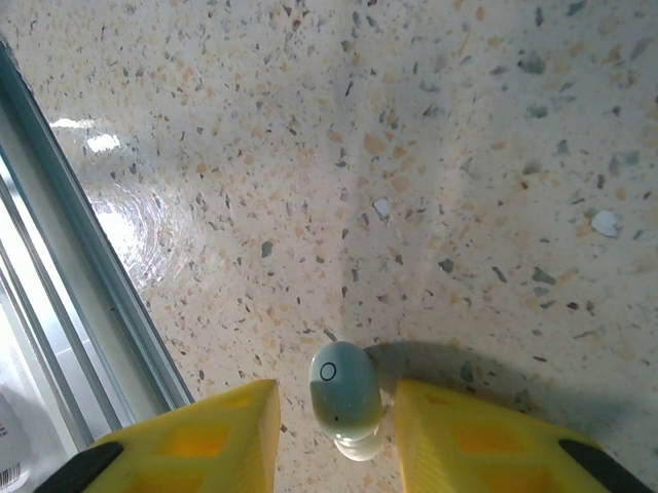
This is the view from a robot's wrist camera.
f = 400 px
* **sensor-to-pixel (183, 330) distance:** 5.3 in
* **sensor-to-table @ (431, 153) distance:** 3.2 in
* **sensor-to-pixel (578, 67) distance:** 2.6 in
* **sensor-to-pixel (2, 205) distance:** 7.9 in
* **sensor-to-pixel (94, 428) distance:** 7.2 in
* **sensor-to-pixel (305, 148) distance:** 3.8 in
